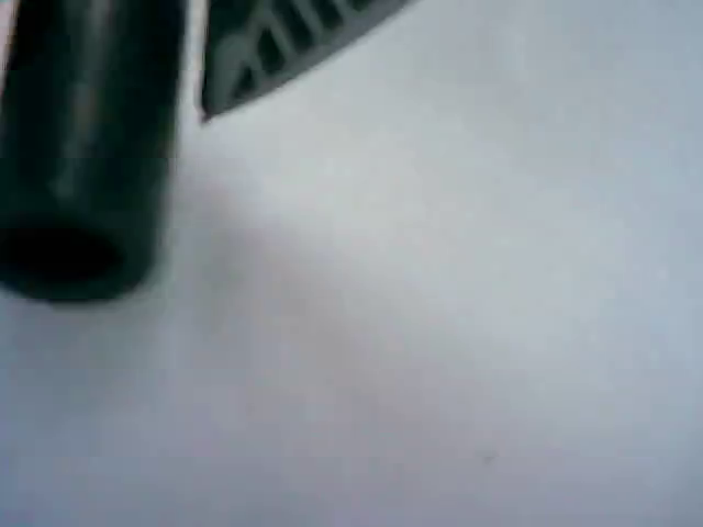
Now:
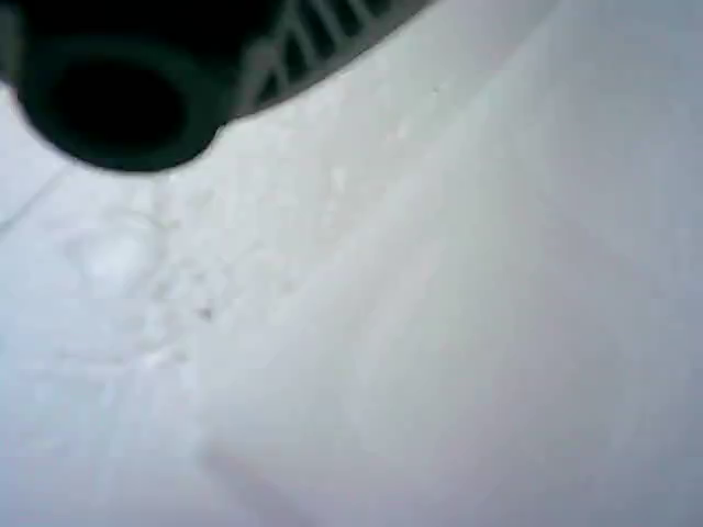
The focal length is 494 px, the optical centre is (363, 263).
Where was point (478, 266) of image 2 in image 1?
out of view
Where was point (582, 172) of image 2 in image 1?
out of view
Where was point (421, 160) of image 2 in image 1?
out of view
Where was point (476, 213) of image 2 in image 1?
out of view
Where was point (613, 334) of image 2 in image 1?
out of view
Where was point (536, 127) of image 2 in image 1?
out of view
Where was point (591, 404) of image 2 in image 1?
out of view
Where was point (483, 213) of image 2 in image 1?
out of view
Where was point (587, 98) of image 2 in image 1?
out of view
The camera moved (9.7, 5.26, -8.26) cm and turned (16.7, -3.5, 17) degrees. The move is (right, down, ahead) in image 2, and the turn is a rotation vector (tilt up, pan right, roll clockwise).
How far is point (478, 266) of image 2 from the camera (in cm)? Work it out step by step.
In image 1: out of view, so can't triangulate
Estimated depth ~ 23.2 cm
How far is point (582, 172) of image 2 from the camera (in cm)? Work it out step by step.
In image 1: out of view, so can't triangulate
Estimated depth ~ 22.2 cm
